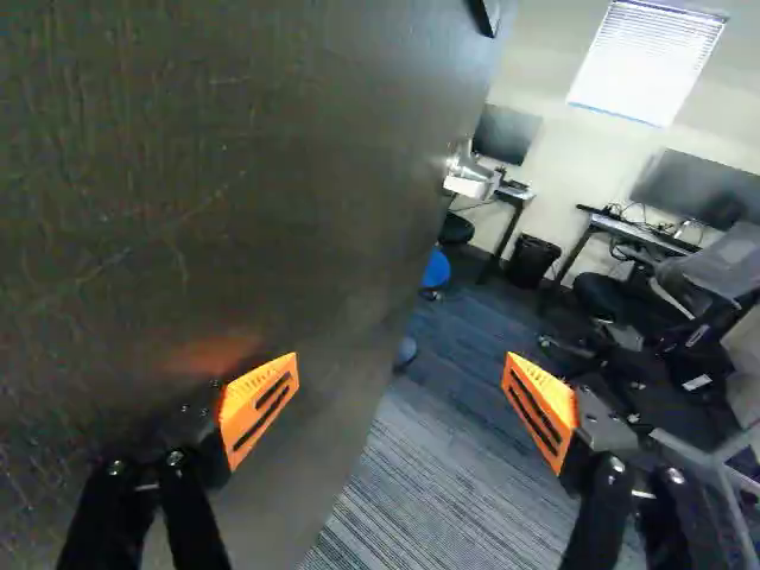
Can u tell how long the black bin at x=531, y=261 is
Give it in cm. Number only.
45.0

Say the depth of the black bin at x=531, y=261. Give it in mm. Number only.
2451

